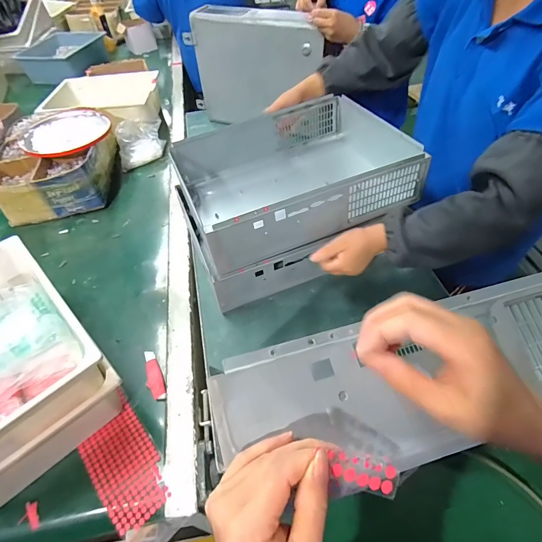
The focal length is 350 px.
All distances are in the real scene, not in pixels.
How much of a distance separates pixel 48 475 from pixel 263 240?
487 mm

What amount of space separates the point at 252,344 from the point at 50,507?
381mm

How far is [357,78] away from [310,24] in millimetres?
191

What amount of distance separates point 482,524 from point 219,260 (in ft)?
3.12

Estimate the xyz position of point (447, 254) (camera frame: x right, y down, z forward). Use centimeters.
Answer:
(29.2, -2.8, 57.4)

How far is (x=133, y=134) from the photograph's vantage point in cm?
106.7

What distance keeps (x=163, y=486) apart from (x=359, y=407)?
0.39 metres

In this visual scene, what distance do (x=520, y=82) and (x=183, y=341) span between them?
0.68m

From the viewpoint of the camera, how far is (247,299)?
0.67 m

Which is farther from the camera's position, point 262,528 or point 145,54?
point 145,54

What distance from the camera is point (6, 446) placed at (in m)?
0.44

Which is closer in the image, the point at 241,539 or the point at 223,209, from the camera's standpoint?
the point at 241,539

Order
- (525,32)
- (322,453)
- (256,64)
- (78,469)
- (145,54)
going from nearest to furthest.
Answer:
(322,453) < (525,32) < (78,469) < (256,64) < (145,54)

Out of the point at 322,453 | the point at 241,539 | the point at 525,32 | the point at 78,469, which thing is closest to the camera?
the point at 241,539

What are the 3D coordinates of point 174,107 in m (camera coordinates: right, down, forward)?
(-0.344, -0.582, 1.238)

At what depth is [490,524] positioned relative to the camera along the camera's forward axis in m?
0.86

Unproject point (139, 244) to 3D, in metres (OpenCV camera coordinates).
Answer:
(-0.316, -0.063, 0.838)

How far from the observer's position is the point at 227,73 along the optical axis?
3.477ft

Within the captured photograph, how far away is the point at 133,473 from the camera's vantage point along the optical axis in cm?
52.4

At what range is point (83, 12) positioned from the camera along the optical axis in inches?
65.49

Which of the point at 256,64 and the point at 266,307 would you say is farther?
the point at 256,64

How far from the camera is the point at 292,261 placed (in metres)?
0.65

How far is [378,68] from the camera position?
77.4 centimetres
